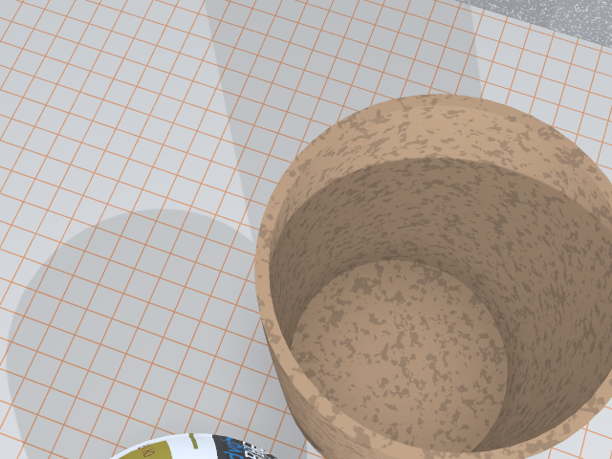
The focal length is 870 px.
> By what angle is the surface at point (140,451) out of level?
about 83 degrees
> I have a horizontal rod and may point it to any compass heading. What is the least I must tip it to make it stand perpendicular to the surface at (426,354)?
about 90 degrees
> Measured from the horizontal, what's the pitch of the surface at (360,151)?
about 89 degrees
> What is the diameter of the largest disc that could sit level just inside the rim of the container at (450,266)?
about 12.6 centimetres
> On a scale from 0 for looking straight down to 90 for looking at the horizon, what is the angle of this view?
about 20 degrees
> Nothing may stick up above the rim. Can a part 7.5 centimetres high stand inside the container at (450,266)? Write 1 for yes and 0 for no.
1
